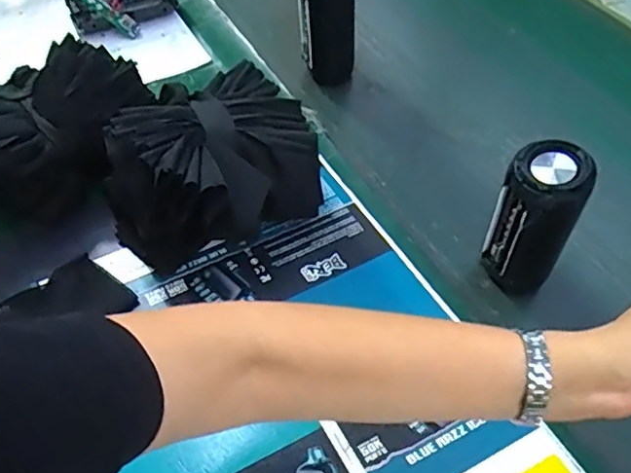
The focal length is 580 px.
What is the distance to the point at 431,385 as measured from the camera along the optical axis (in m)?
0.342

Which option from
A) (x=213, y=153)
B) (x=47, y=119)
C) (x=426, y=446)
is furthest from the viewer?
(x=47, y=119)

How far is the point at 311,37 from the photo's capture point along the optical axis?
2.268ft

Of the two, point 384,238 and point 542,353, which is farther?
point 384,238

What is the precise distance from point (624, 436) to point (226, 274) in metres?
0.363

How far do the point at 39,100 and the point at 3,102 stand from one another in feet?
0.106

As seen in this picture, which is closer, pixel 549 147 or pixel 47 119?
pixel 549 147

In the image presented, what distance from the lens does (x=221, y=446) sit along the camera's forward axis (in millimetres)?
446

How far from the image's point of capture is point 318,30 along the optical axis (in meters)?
0.686

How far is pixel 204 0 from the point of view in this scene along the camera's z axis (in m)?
0.784

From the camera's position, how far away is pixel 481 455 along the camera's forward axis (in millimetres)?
443

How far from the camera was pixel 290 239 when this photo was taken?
57.3 cm

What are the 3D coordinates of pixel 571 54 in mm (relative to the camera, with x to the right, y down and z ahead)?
(317, -225, 751)

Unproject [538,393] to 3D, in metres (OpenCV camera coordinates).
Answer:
(0.131, 0.093, 0.342)

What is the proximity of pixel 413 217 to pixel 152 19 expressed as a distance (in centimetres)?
44.6

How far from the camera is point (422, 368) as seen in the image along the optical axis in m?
0.336

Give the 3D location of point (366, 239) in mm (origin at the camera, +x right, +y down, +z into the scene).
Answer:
(50, 4, 573)

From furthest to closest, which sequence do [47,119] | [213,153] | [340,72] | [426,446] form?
[340,72]
[47,119]
[213,153]
[426,446]

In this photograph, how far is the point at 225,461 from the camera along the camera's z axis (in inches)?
17.34

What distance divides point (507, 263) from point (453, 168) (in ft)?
0.580

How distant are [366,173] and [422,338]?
1.067 feet

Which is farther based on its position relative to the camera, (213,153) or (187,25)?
(187,25)

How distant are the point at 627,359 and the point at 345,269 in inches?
10.48
